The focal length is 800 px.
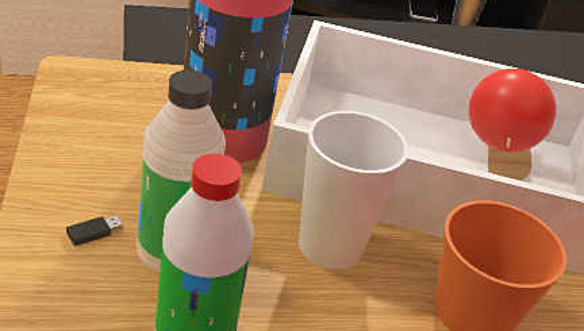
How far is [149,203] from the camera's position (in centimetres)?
59.5

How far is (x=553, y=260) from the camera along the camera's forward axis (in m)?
0.615

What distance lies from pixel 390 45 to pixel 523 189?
0.765 ft

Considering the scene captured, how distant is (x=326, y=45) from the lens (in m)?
0.845

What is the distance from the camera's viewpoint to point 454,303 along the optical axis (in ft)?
2.010

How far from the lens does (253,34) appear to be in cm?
66.6

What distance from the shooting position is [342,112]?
643mm

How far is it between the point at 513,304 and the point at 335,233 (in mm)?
141

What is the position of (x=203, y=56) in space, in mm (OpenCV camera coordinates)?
(-76, -94, 686)

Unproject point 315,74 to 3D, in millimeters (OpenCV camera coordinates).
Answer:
(25, -98, 869)

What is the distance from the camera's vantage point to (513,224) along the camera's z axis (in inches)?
25.34

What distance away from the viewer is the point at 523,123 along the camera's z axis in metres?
0.716

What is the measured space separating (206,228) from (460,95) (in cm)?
43.9

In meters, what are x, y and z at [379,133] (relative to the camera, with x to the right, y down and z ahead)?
(0.070, -0.026, 0.646)

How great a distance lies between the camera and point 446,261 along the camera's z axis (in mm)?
604
